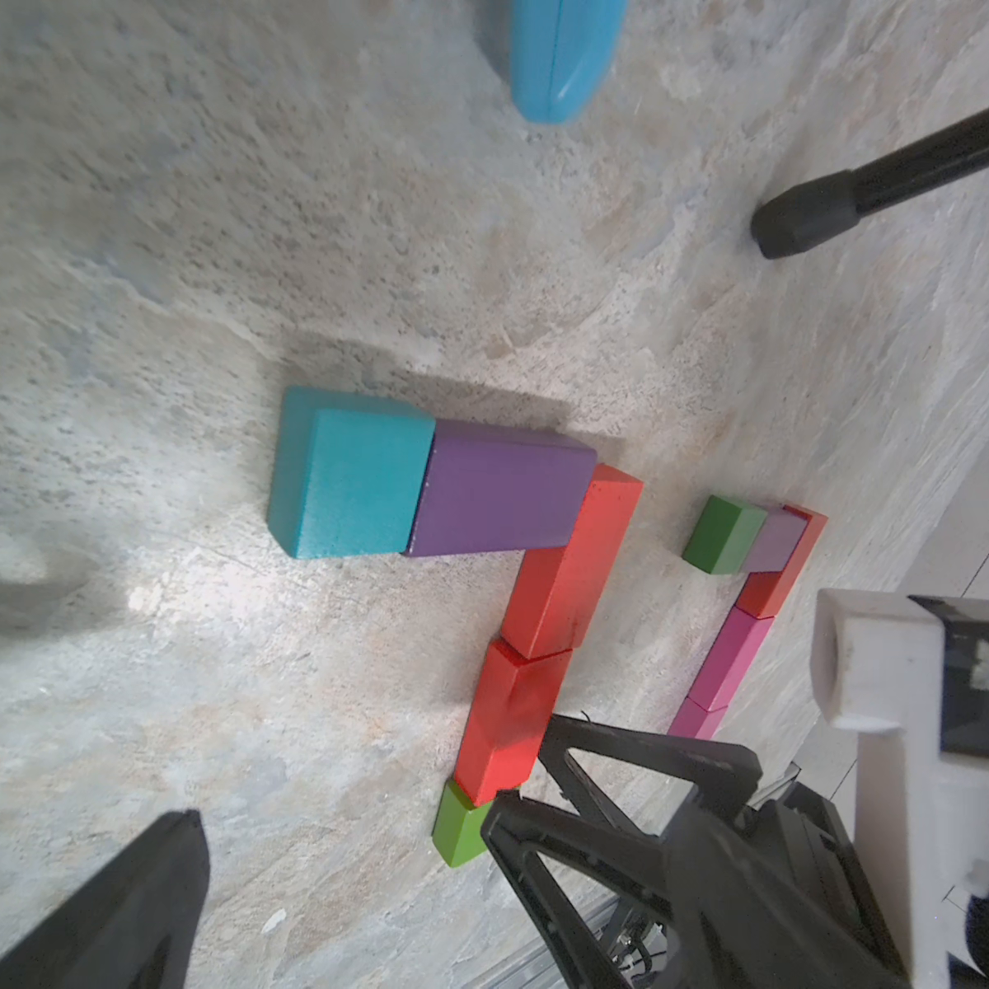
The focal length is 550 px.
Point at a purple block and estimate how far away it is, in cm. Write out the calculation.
Location: (507, 479)
Endpoints: (495, 550), (511, 428)
Size in pixels = √((511 − 495)² + (550 − 428)²) = 123 px
Physical size ≈ 3.0 cm
Depth = focal length × physical size ÷ size in pixels = 550 × 3.0 ÷ 123 = 13.4 cm
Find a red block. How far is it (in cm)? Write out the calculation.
Location: (562, 578)
Endpoints: (529, 658), (607, 465)
Size in pixels = √((607 − 529)² + (658 − 465)²) = 208 px
Physical size ≈ 6.2 cm
Depth = focal length × physical size ÷ size in pixels = 550 × 6.2 ÷ 208 = 16.4 cm
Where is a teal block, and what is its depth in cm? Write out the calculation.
Location: (353, 441)
Endpoints: (274, 468), (420, 489)
Size in pixels = √((420 − 274)² + (489 − 468)²) = 148 px
Physical size ≈ 3.0 cm
Depth = focal length × physical size ÷ size in pixels = 550 × 3.0 ÷ 148 = 11.1 cm
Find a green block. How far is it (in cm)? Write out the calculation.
Location: (733, 520)
Endpoints: (707, 572), (739, 502)
Size in pixels = √((739 − 707)² + (572 − 502)²) = 77 px
Physical size ≈ 3.1 cm
Depth = focal length × physical size ÷ size in pixels = 550 × 3.1 ÷ 77 = 22.1 cm
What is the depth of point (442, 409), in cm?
13.5
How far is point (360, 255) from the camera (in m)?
0.108
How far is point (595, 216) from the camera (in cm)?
13.8
